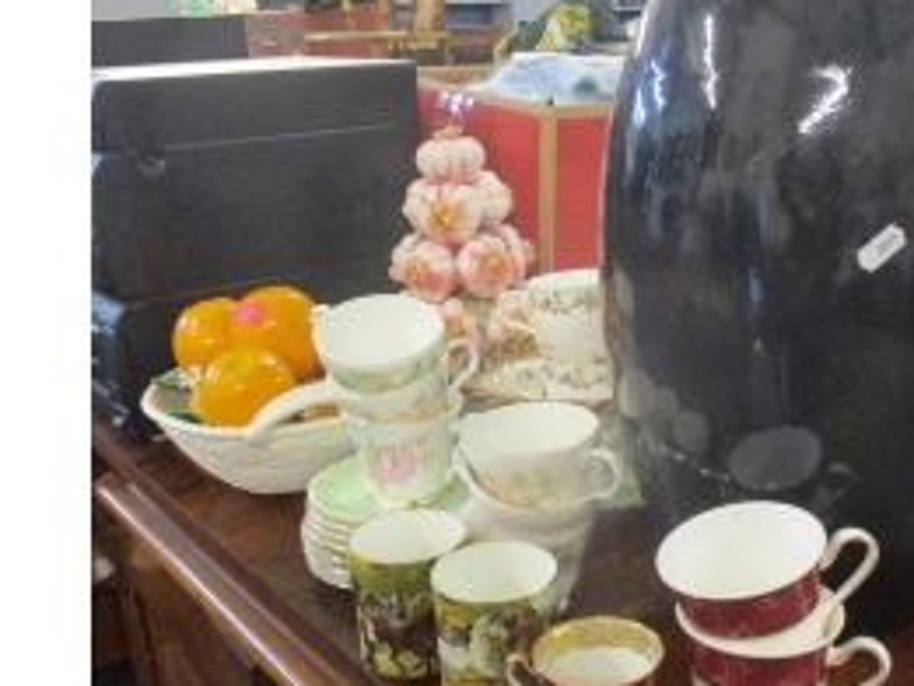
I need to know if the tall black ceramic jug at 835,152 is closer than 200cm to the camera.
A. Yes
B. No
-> A
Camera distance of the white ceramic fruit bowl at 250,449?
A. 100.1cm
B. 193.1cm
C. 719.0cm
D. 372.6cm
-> A
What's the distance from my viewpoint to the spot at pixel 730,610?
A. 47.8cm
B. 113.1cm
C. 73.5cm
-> C
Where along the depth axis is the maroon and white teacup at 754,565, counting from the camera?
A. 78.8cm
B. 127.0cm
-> A
